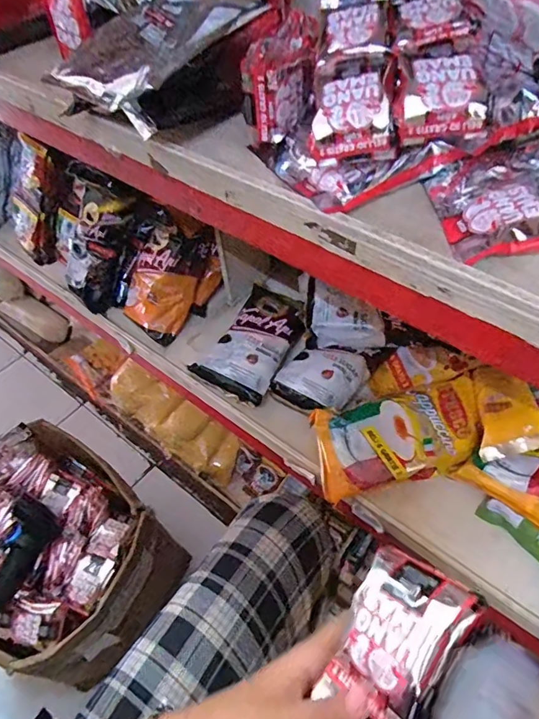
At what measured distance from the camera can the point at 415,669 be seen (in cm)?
23.9

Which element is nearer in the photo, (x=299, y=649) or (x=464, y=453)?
(x=299, y=649)

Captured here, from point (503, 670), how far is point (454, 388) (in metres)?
0.469

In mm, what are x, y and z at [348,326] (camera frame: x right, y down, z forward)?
(112, -47, 691)

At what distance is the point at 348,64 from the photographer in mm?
367

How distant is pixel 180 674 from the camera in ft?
1.424

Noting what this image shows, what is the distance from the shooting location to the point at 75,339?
1.447 m

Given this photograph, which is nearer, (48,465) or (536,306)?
(536,306)

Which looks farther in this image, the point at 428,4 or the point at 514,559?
the point at 514,559

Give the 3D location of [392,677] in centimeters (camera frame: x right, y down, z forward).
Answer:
(6.4, 16.5, 24.5)

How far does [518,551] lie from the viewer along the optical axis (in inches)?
23.18

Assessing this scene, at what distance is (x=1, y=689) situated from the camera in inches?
40.97

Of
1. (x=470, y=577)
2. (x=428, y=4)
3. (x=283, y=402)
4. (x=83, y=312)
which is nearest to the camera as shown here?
(x=428, y=4)

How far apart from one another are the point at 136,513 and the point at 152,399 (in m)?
0.414

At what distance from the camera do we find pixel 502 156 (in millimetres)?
397

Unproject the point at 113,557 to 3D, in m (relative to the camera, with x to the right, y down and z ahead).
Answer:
(-0.247, 0.314, 0.762)

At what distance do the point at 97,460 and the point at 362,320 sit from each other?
0.577 meters

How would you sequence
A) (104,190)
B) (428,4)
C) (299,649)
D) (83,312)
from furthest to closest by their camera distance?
(83,312), (104,190), (428,4), (299,649)

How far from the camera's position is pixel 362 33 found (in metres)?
0.379

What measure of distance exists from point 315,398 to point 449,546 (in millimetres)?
257

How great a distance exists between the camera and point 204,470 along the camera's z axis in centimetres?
115.3

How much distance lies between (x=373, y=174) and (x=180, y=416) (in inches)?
33.96

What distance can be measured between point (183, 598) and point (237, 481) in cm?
64.1
